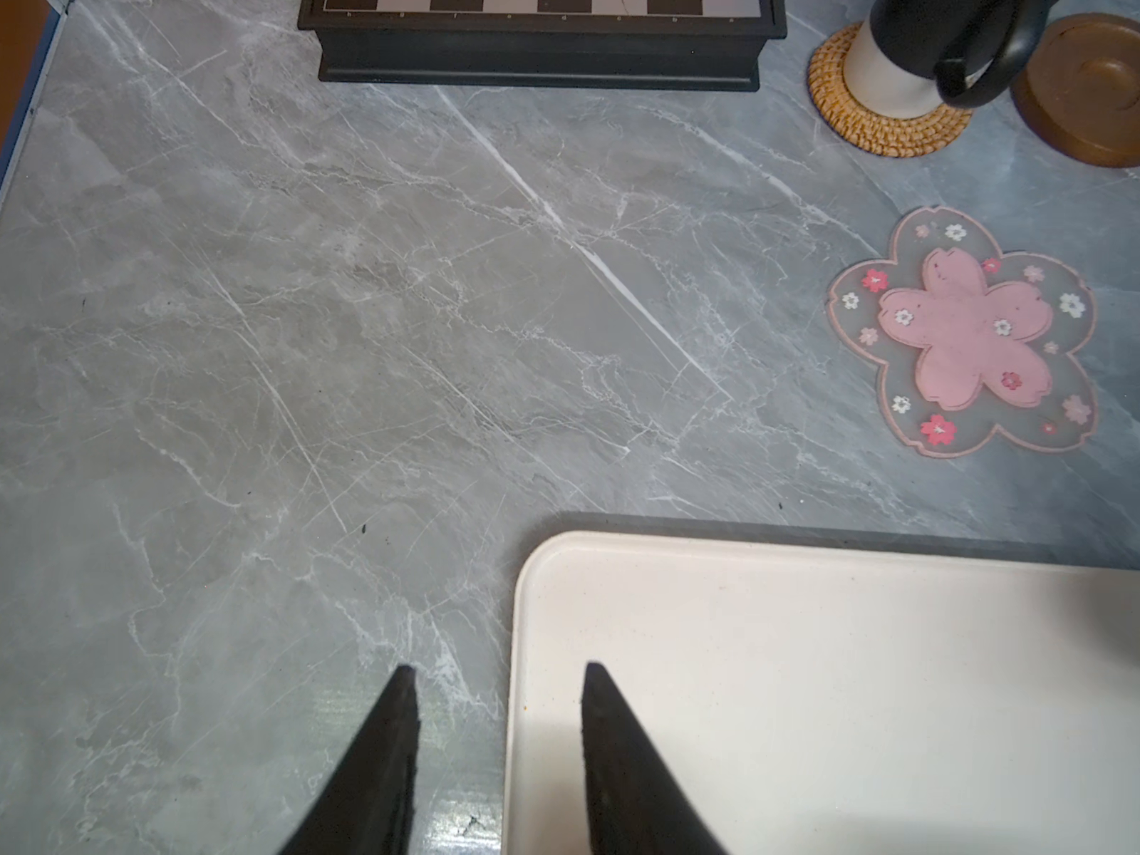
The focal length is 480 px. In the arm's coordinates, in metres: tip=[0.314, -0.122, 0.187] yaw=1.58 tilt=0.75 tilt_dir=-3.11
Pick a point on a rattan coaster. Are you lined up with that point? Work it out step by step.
Rattan coaster: at (898, 137)
Going straight down, the gripper lands at: (500, 615)
Error right in the picture ≈ 0.267 m
Error up in the picture ≈ 0.280 m
Picture right, in the arm's axes = (cos(yaw), sin(yaw)) = (cos(1.58), sin(1.58)) = (-0.009, 1.000)
Picture up, in the arm's axes = (-sin(yaw), cos(yaw)) = (-1.000, -0.009)
Move = error right * picture right + error up * picture up = 0.267 * (-0.009, 1.000) + 0.280 * (-1.000, -0.009) = (-0.282, 0.264) m
New position = tip + move = (0.314, -0.122) + (-0.282, 0.264) = (0.032, 0.142) m
Length of the move = sqrt((-0.282)^2 + 0.264^2) = 0.386 m
Lined up (within 0.02 m)? 0.386 >= 0.02, so no
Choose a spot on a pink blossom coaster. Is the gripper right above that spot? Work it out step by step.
Pink blossom coaster: at (970, 318)
Going straight down, the gripper lands at: (500, 615)
Error right in the picture ≈ 0.286 m
Error up in the picture ≈ 0.158 m
Picture right, in the arm's axes = (cos(yaw), sin(yaw)) = (cos(1.58), sin(1.58)) = (-0.009, 1.000)
Picture up, in the arm's axes = (-sin(yaw), cos(yaw)) = (-1.000, -0.009)
Move = error right * picture right + error up * picture up = 0.286 * (-0.009, 1.000) + 0.158 * (-1.000, -0.009) = (-0.161, 0.285) m
New position = tip + move = (0.314, -0.122) + (-0.161, 0.285) = (0.153, 0.163) m
Length of the move = sqrt((-0.161)^2 + 0.285^2) = 0.327 m
Lined up (within 0.02 m)? 0.327 >= 0.02, so no
